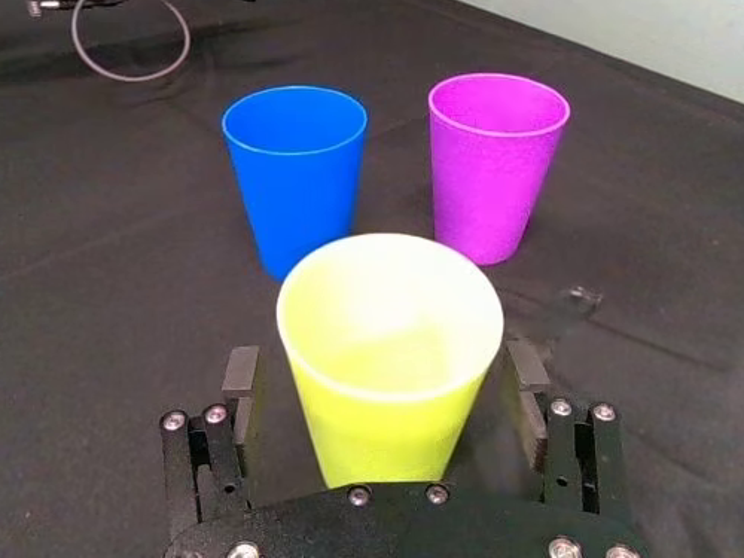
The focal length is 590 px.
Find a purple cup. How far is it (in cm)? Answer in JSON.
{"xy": [496, 162], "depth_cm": 25.4}
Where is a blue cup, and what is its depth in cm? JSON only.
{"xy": [295, 180], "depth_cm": 24.1}
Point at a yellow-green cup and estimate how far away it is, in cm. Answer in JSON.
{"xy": [389, 372], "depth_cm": 20.3}
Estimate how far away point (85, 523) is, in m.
0.197
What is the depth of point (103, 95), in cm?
46.1
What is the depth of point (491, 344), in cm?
16.6
